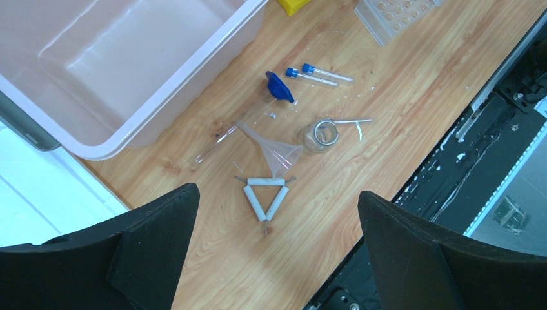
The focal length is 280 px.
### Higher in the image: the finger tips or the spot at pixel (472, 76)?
The spot at pixel (472, 76) is higher in the image.

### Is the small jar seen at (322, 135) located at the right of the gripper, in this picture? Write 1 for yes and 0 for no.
1

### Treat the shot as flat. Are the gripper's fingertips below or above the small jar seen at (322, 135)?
In the shot, the gripper's fingertips are below the small jar seen at (322, 135).

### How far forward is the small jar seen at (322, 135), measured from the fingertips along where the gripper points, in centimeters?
18.0 centimeters or so.

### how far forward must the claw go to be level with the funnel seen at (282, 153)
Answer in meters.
0.179 meters.

